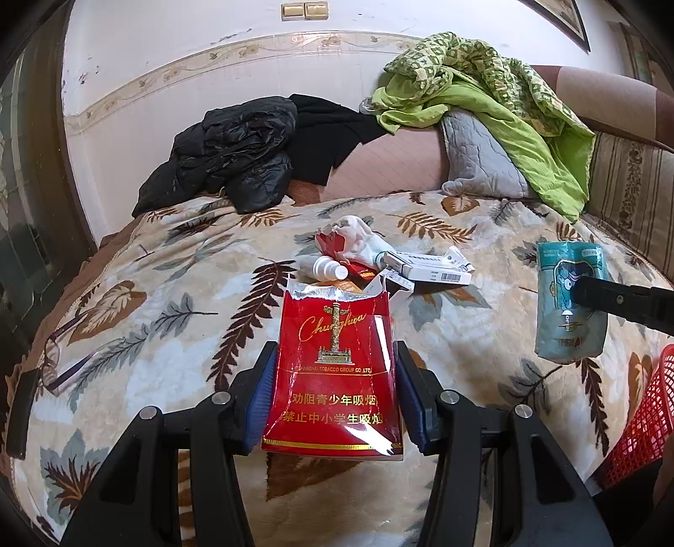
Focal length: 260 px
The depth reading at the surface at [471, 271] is 0.303 m.
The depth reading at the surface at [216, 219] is 0.543 m.
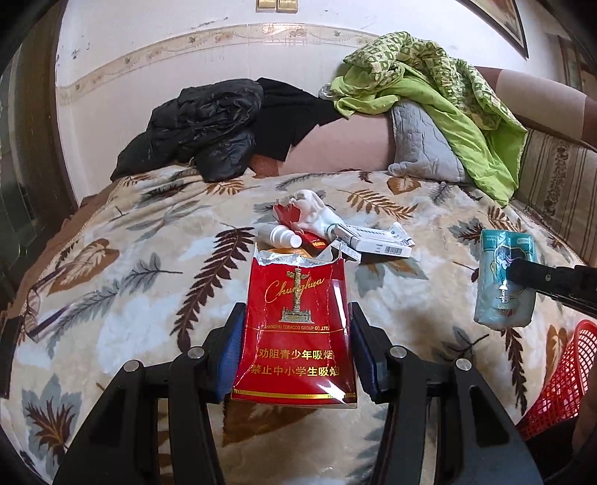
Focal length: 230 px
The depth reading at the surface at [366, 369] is 0.076 m.
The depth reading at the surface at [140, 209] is 0.413 m.
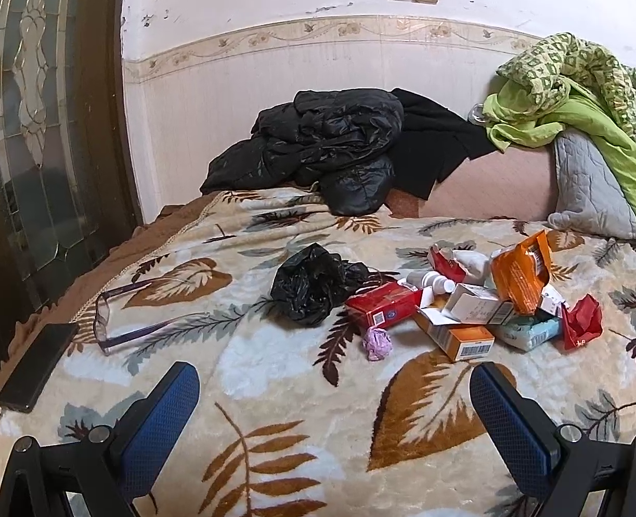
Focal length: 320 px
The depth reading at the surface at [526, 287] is 0.257 m.
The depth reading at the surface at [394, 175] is 0.737 m.
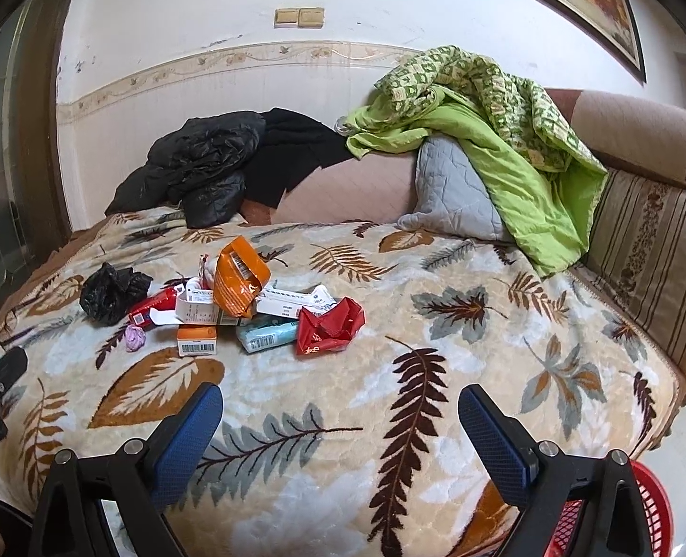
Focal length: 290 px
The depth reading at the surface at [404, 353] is 0.316 m.
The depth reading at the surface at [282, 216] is 0.752 m.
